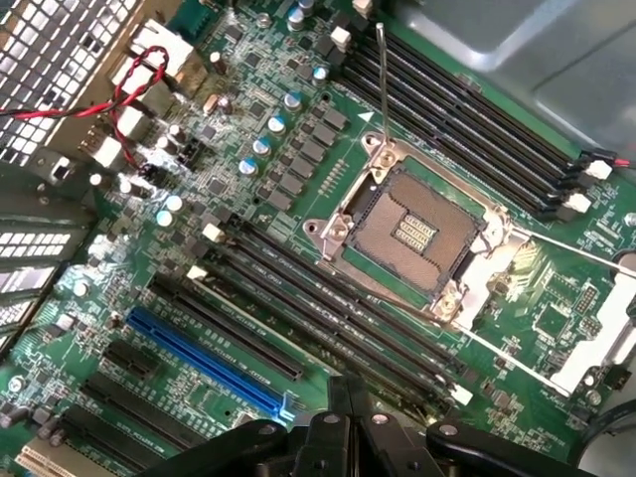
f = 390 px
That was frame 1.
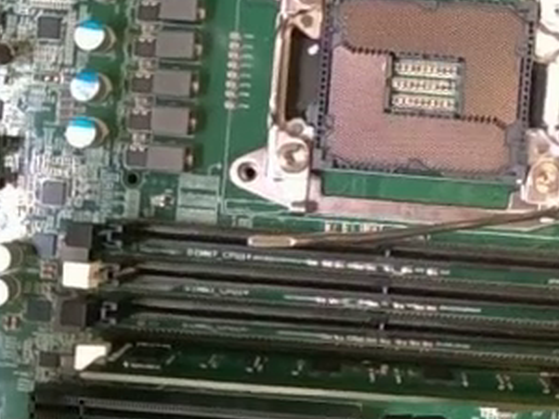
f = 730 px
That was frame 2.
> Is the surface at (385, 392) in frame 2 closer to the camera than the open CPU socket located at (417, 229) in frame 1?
yes
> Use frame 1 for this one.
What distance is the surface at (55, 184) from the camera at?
0.177 m
